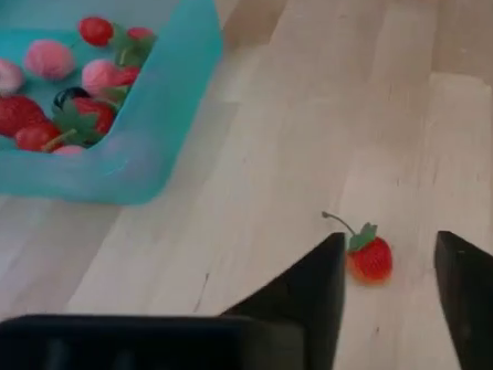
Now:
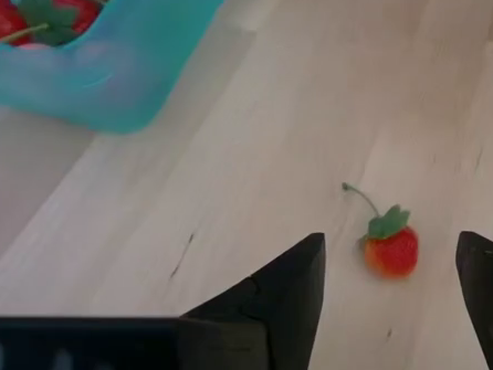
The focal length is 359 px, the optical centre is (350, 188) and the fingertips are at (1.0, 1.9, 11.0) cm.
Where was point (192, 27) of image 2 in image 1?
[187, 108]
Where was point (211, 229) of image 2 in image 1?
[222, 266]
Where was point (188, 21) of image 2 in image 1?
[183, 105]
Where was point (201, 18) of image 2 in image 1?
[193, 99]
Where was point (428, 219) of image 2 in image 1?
[398, 229]
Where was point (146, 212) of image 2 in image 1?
[168, 262]
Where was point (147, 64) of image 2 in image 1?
[155, 145]
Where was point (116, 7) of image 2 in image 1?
[129, 106]
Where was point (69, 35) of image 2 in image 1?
[92, 135]
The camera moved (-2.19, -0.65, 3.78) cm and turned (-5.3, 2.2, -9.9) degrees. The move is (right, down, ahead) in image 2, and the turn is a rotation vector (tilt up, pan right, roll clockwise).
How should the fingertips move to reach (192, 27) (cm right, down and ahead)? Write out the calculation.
In image 1: (187, 108)
Lens distortion: small, but the point shifts too little to triangulate reliably
Depth by eye: about 20.6 cm
Right of the camera = (x - centre x) * depth / focal length = (192 - 350) * 20.6 / 359 = -9.1 cm
Down from the camera = (y - centre y) * depth / focal length = (27 - 188) * 20.6 / 359 = -9.2 cm
Offset = (right, down, depth) - fingertips = (-9.1, -9.2, 20.6) - (1.0, 1.9, 11.0) = (-10.1, -11.1, 9.6) cm
Between the fingers? no
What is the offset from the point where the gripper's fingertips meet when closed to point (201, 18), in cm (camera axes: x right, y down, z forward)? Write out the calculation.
In image 1: (193, 99)
Lens distortion: small, but the point shifts too little to triangulate reliably
Depth by eye: about 21.3 cm
Right of the camera = (x - centre x) * depth / focal length = (201 - 350) * 21.3 / 359 = -8.8 cm
Down from the camera = (y - centre y) * depth / focal length = (18 - 188) * 21.3 / 359 = -10.1 cm
Offset = (right, down, depth) - fingertips = (-8.8, -10.1, 21.3) - (1.0, 1.9, 11.0) = (-9.8, -12.0, 10.3) cm
Between the fingers? no
